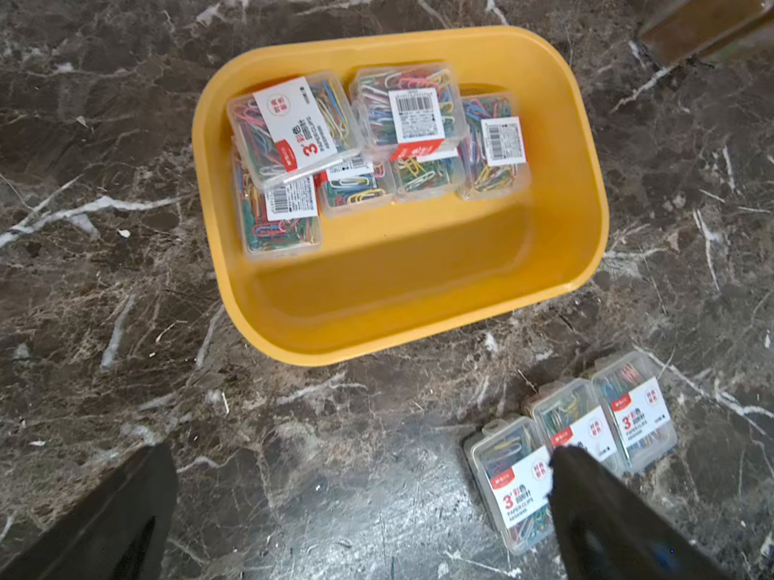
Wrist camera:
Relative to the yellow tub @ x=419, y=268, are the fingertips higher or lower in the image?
Lower
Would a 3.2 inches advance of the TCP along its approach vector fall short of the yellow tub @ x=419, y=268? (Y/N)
Y
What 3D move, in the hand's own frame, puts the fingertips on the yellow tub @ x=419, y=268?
Right 1.7 inches, down 2.5 inches, forward 7.4 inches
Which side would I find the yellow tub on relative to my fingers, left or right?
Right
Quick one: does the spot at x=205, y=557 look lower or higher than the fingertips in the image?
Lower
